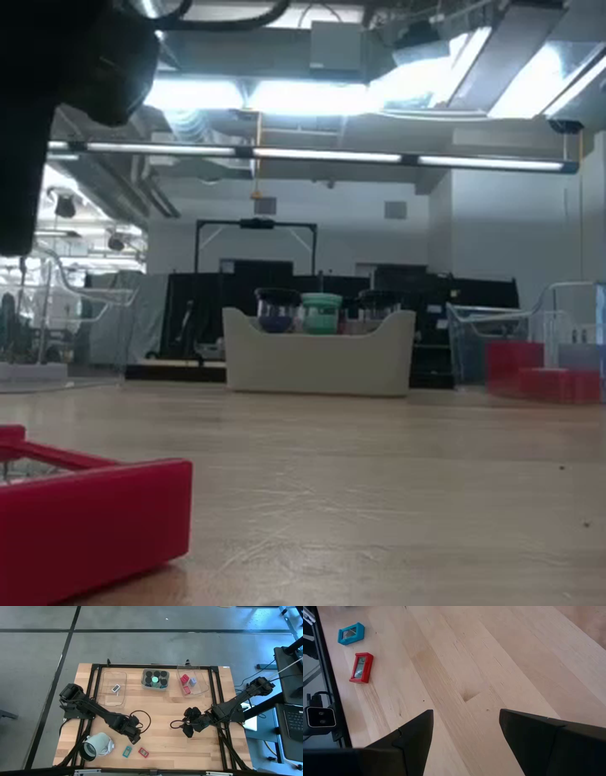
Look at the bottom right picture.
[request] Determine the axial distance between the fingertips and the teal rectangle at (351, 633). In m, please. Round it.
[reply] 0.28 m
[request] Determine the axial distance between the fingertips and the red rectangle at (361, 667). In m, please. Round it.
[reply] 0.22 m
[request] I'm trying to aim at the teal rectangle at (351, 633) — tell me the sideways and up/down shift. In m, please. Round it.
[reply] 0.25 m to the left and 0.06 m up
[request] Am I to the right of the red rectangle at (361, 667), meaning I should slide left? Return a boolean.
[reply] true
